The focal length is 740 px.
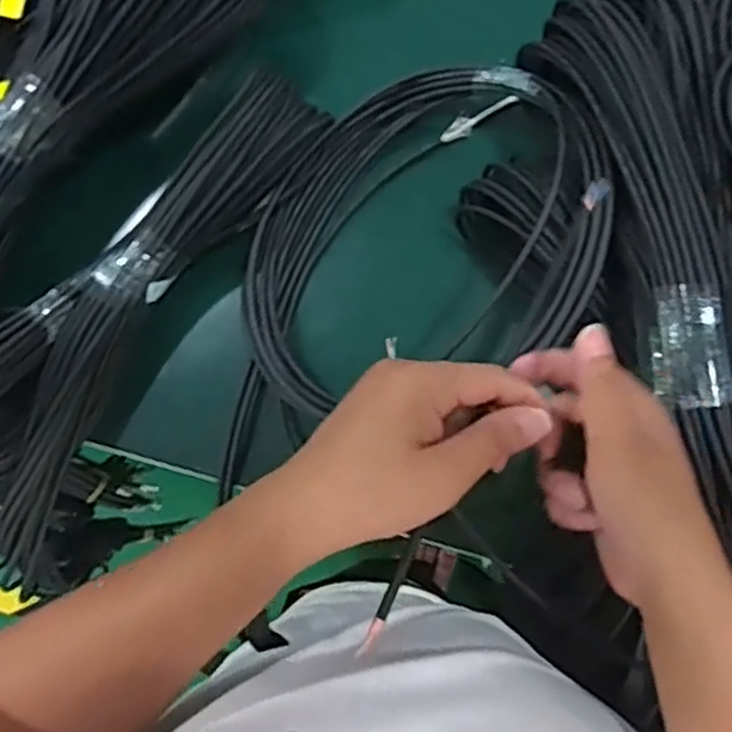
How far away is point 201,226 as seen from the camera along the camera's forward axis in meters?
0.643

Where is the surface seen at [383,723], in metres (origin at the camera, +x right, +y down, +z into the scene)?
(0.009, 0.145, 0.339)

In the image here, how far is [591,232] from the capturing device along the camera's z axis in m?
0.505

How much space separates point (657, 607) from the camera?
1.210ft

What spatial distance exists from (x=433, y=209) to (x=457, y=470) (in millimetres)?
370

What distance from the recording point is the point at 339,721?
330mm

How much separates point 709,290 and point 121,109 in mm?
519

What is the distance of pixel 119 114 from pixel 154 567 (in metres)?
0.446

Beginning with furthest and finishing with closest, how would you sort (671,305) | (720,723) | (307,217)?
(307,217)
(671,305)
(720,723)

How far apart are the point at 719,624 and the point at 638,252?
251 mm

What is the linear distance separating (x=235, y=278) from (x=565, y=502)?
1.313ft

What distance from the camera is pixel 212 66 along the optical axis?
2.330 ft

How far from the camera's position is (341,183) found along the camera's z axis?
686 mm

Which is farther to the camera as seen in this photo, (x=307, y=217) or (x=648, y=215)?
(x=307, y=217)

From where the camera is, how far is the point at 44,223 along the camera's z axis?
2.338 feet

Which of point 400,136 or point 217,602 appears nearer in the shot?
point 217,602

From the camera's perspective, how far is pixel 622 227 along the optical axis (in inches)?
20.53

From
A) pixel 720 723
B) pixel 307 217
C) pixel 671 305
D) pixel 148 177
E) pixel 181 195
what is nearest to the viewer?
pixel 720 723

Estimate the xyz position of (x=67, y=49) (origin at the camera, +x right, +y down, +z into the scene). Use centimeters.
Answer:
(-24.5, -26.3, 60.7)

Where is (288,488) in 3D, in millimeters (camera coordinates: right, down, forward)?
(-35, 55, 372)

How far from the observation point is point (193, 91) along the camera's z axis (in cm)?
72.0

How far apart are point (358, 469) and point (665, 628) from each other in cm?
16.7

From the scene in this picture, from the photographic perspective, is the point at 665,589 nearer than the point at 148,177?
Yes
